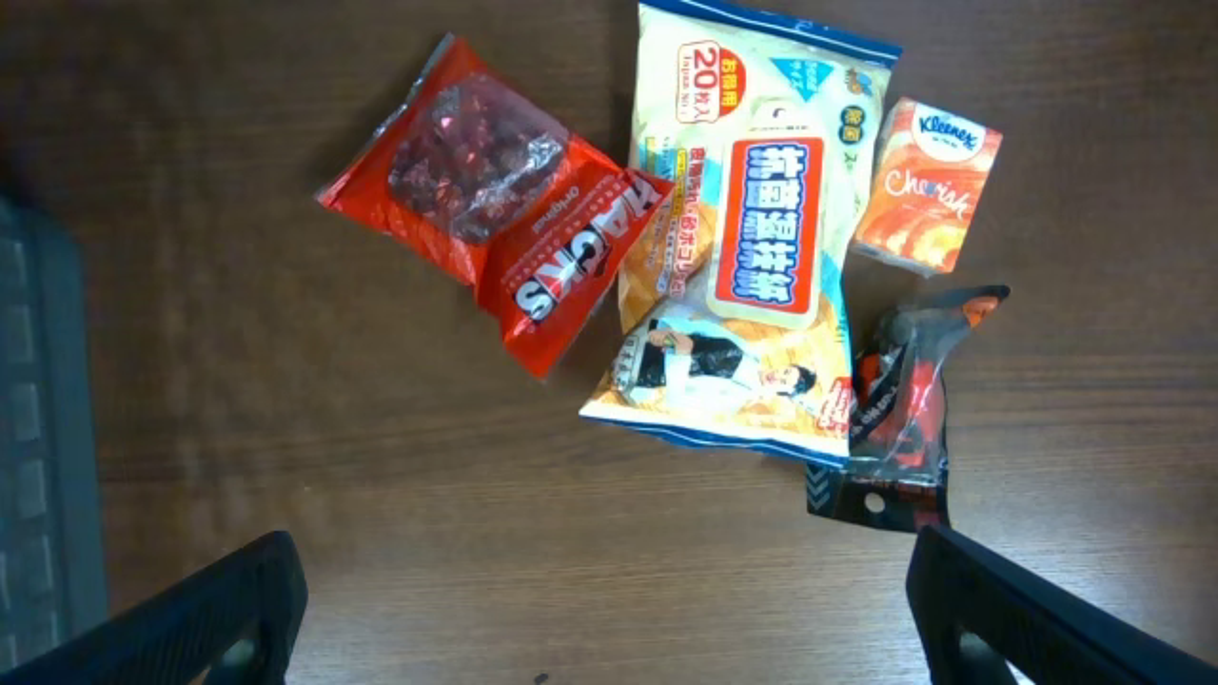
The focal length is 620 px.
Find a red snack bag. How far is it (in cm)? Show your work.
Location: (476, 179)
Edges: (395, 112), (608, 284)
Size in the image = sqrt((608 - 395)^2 + (284 - 112)^2) = 274 px
Real size: about 13.7 cm
Distance = focal length * real size / size in the image = 620 * 13.7 / 274 = 31.0 cm
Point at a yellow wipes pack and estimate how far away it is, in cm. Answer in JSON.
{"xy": [758, 92], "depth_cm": 29.6}
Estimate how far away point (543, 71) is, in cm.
33.3
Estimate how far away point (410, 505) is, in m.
0.337
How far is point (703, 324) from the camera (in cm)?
28.1
